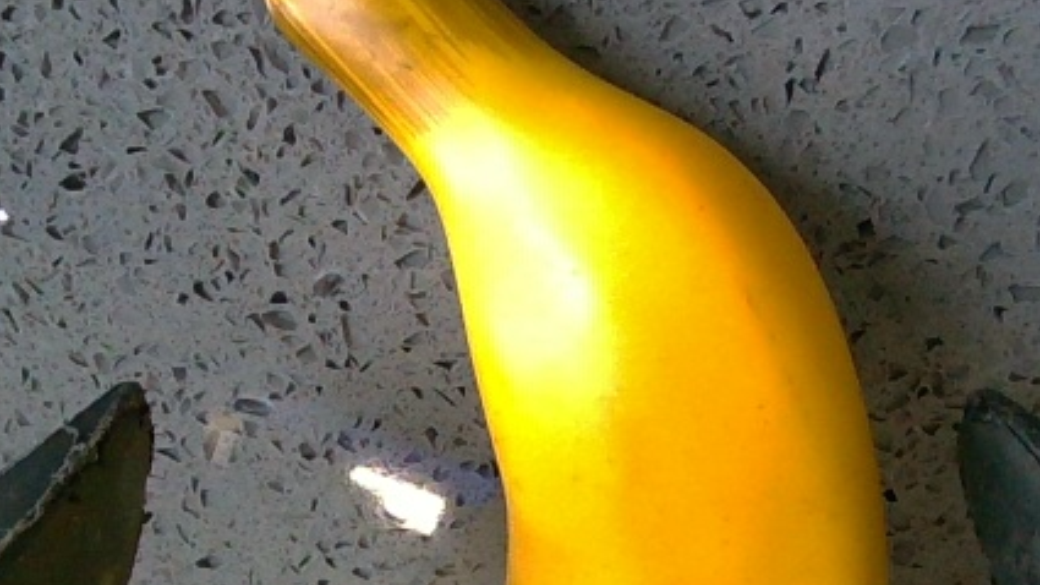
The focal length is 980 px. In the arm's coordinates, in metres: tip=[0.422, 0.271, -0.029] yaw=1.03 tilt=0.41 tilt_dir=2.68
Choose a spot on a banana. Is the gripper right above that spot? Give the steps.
Banana: at (647, 409)
Going straight down, the gripper lands at: (551, 415)
Gap right in the picture ~ 0.007 m
Gap up in the picture ~ 0.005 m
Picture right, in the arm's axes = (cos(yaw), sin(yaw)) = (cos(1.03), sin(1.03)) = (0.515, 0.857)
Picture up, in the arm's axes = (-sin(yaw), cos(yaw)) = (-0.857, 0.515)
Move = gap right * picture right + gap up * picture up = 0.007 * (0.515, 0.857) + 0.005 * (-0.857, 0.515) = (-0.001, 0.009) m
Goal = tip + move = (0.422, 0.271) + (-0.001, 0.009) = (0.421, 0.280) m
Distance to move = sqrt((-0.001)**2 + 0.009**2) = 0.009 m
Lined up (within 0.02 m)? 0.009 < 0.02, so yes
